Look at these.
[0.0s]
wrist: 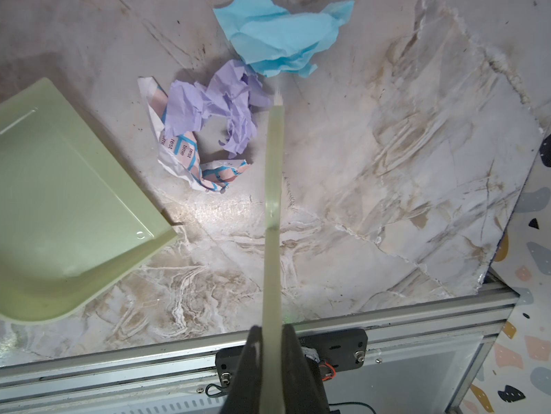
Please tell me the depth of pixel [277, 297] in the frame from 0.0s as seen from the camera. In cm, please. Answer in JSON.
{"estimate_cm": 9.3}
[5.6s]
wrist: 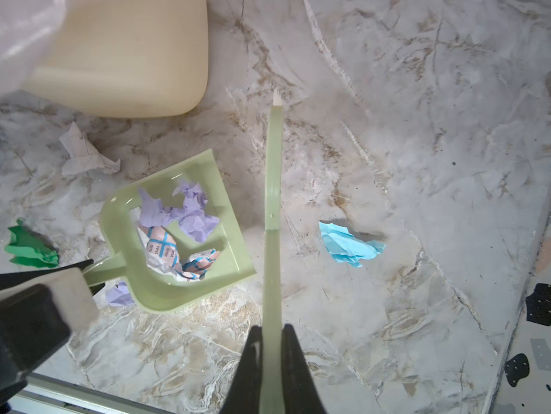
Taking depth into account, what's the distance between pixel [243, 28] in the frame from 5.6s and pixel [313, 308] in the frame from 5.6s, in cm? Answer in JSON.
{"estimate_cm": 36.3}
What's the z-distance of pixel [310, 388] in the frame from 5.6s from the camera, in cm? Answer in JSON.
{"estimate_cm": 6.3}
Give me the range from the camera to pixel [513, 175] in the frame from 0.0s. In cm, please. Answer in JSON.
{"estimate_cm": 23.7}
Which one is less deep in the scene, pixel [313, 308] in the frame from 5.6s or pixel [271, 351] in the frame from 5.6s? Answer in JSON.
{"estimate": "pixel [271, 351] in the frame from 5.6s"}
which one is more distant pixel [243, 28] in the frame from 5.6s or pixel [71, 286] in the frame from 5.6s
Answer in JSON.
{"estimate": "pixel [243, 28] in the frame from 5.6s"}
